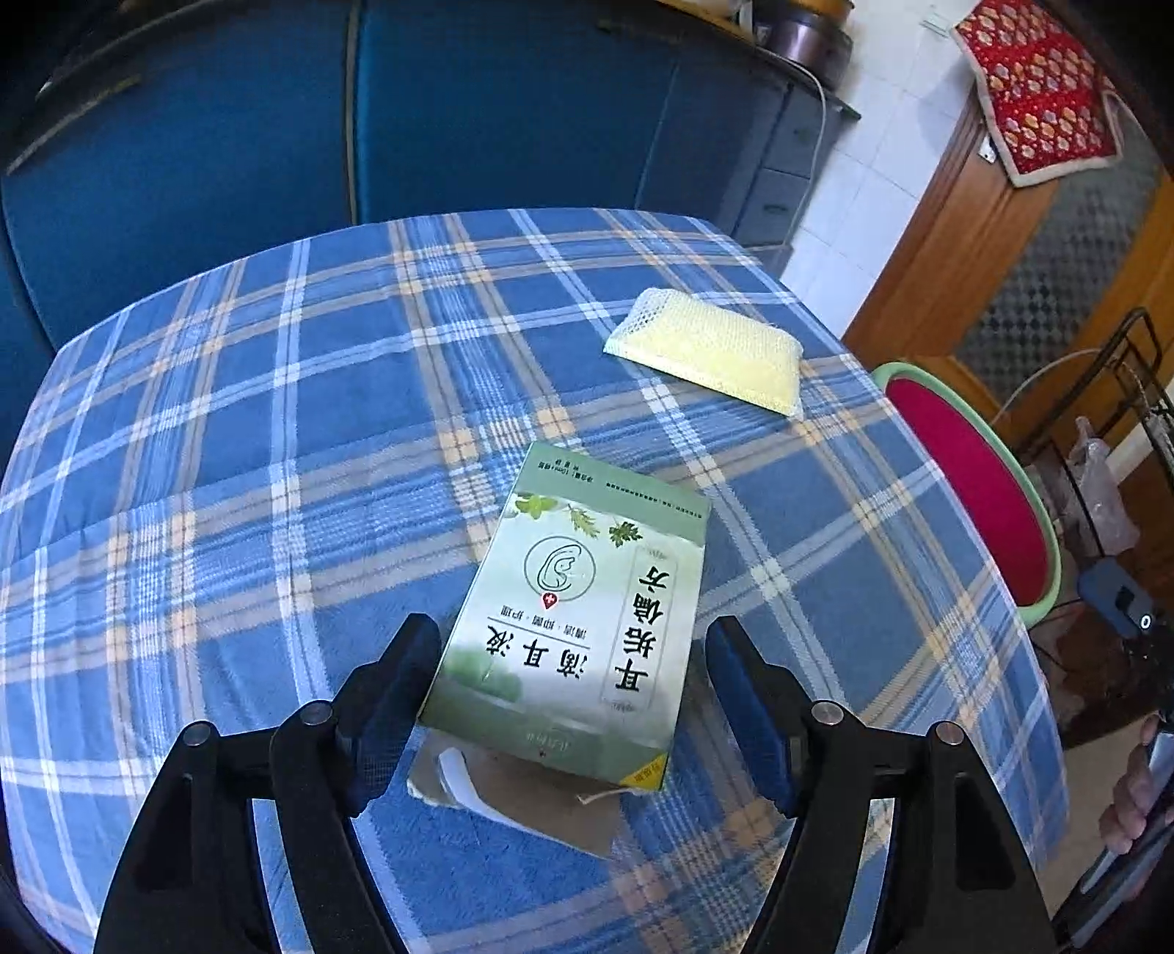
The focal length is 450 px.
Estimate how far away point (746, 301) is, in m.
0.253
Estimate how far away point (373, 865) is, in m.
0.082
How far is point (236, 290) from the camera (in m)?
0.196
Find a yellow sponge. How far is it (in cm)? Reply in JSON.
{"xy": [709, 353], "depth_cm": 18.2}
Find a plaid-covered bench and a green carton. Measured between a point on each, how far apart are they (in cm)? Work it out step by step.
Plaid-covered bench: pixel (256, 477), depth ≈ 13.8 cm
Green carton: pixel (569, 624), depth ≈ 10.4 cm
Gap in the image plane ≈ 12.3 cm
Depth gap = 13.8 − 10.4 = 3.4 cm
Distance = √(gap in the image plane² + depth gap²) = √(12.3² + 3.4²) = 12.8 cm
